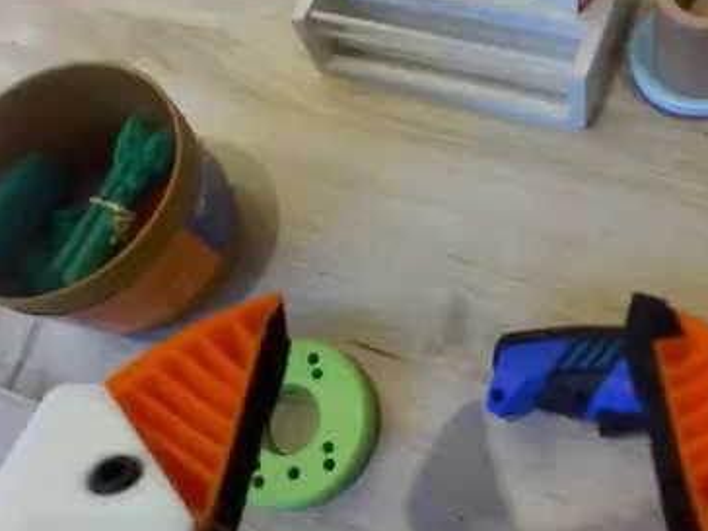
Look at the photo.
Q1. Estimate the distance between the camera and the green round disc at (308, 424). Roughly is fine.
A1. approx. 15 inches

Q2. How far is point (450, 323) located from the green round disc at (308, 424)? Roughly is fine.
A2. approx. 4 inches

Q3. Of the two, point (609, 372) and point (450, 323), which is closest to the camera?
A3. point (609, 372)

